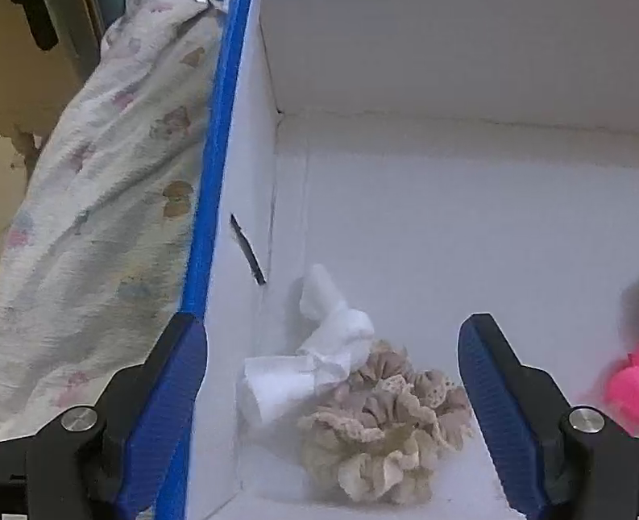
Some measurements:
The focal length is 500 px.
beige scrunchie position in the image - (387, 432)
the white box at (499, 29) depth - 21.1 cm
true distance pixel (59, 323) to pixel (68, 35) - 36.3 cm
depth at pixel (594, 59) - 22.1 cm
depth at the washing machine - not in frame
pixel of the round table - round table not found
